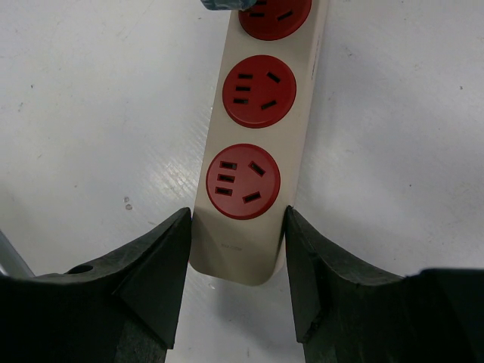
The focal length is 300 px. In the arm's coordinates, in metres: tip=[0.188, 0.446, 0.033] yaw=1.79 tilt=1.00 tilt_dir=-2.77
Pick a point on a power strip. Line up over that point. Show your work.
Power strip: at (249, 175)
Where the gripper would land: (237, 216)
Offset right in the image ≈ 0.009 m
Offset up in the image ≈ 0.019 m
Image right, in the arm's axes = (cos(yaw), sin(yaw)) = (cos(1.79), sin(1.79)) = (-0.217, 0.976)
Image up, in the arm's axes = (-sin(yaw), cos(yaw)) = (-0.976, -0.217)
Move = offset right · image right + offset up · image up = 0.009 · (-0.217, 0.976) + 0.019 · (-0.976, -0.217) = (-0.020, 0.005) m
Goal = tip + move = (0.188, 0.446) + (-0.020, 0.005) = (0.168, 0.451) m
Length of the move = √((-0.020)² + 0.005²) = 0.021 m
Already lined up (within 0.02 m)? 0.021 ≥ 0.02, so no
